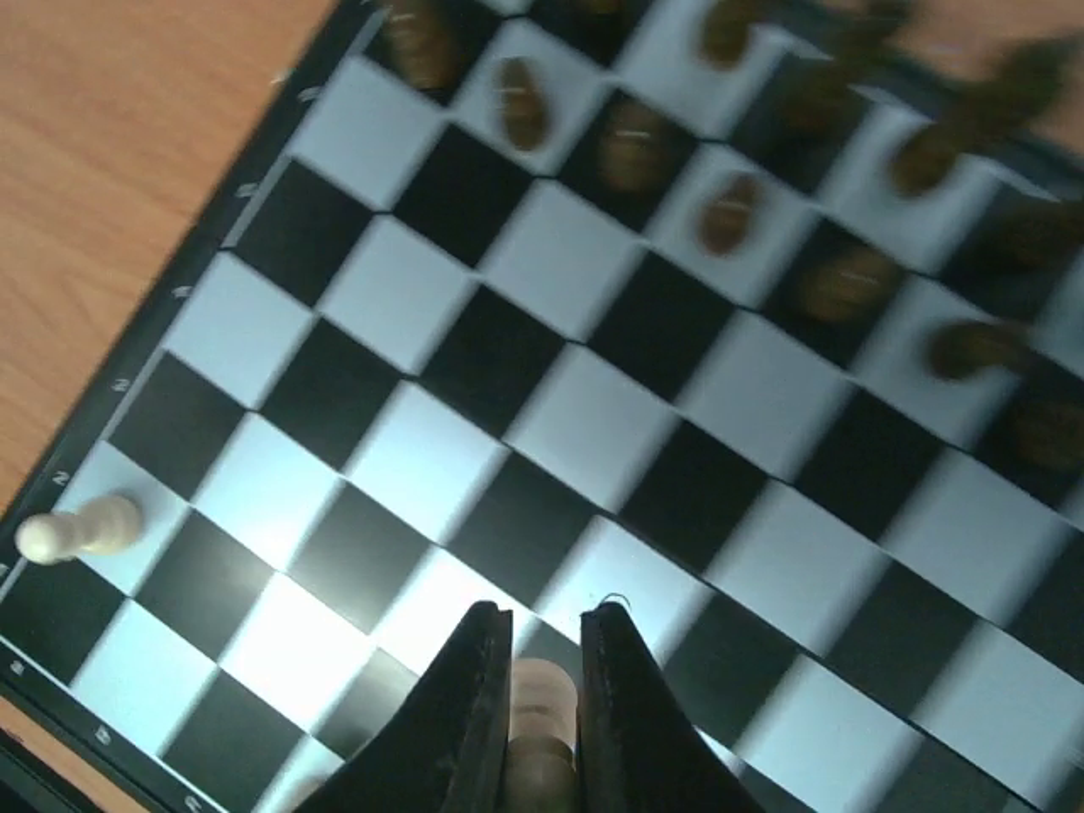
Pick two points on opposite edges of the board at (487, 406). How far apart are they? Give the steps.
True span ≈ 25.1 cm
Edge pixels: (77, 406), (1012, 406)
Apparent span = 1012 − 77 = 935 px
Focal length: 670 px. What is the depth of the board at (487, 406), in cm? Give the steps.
Depth = focal length × true span / apparent span = 670 × 25.1 / 935 = 18.0 cm
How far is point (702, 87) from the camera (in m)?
0.173
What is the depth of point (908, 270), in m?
0.168
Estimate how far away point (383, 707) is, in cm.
17.7
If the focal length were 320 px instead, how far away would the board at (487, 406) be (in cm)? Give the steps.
Depth = focal length × true span / apparent span = 320 × 25.1 / 935 = 8.6 cm
